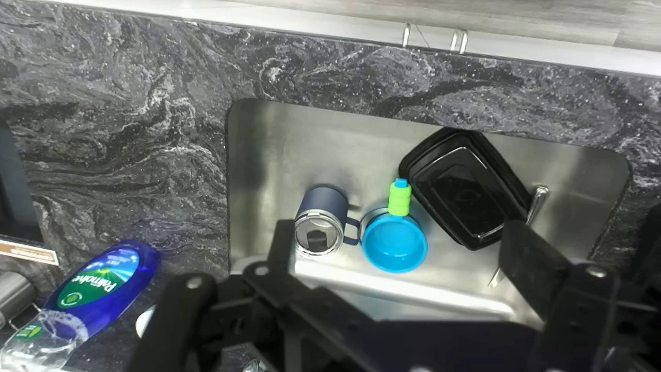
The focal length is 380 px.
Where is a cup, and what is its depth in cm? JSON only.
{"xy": [322, 220], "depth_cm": 62.3}
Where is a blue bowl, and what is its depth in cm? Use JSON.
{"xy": [393, 238], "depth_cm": 72.0}
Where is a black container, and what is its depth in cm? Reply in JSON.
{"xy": [469, 189], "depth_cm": 60.9}
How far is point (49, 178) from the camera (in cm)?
61.7
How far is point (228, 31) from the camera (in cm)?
46.9
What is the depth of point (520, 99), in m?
0.450
